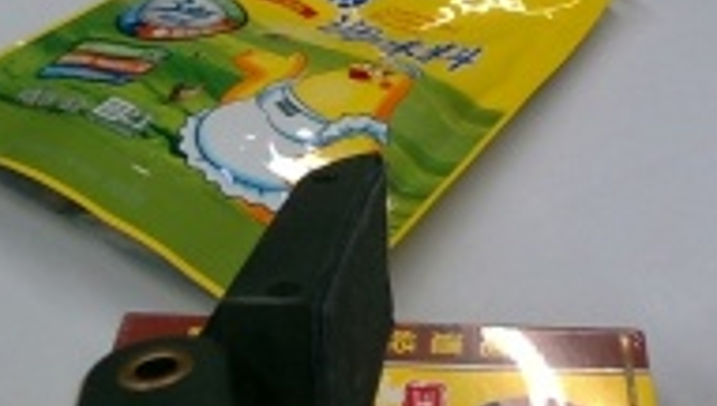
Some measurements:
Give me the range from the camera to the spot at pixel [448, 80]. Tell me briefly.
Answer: In camera coordinates, the spot at pixel [448, 80] has a depth of 25.7 centimetres.
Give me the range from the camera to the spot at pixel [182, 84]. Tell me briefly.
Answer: In camera coordinates, the spot at pixel [182, 84] has a depth of 24.9 centimetres.
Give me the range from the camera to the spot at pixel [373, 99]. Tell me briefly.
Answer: In camera coordinates, the spot at pixel [373, 99] has a depth of 24.7 centimetres.
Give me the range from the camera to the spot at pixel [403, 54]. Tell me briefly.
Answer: In camera coordinates, the spot at pixel [403, 54] has a depth of 27.1 centimetres.
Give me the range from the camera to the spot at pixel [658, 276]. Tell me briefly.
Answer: In camera coordinates, the spot at pixel [658, 276] has a depth of 22.4 centimetres.
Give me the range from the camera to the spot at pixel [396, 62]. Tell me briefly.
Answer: In camera coordinates, the spot at pixel [396, 62] has a depth of 26.6 centimetres.
